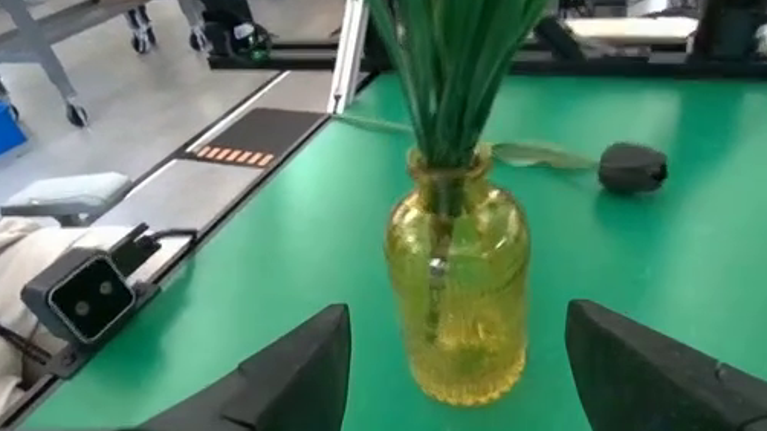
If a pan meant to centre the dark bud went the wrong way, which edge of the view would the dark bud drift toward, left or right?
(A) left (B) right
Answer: B
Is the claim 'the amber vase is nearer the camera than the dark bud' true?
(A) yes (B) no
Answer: A
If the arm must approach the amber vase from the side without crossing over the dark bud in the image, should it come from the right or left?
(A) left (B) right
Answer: A
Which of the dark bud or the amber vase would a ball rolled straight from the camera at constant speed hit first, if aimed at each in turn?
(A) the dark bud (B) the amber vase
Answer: B
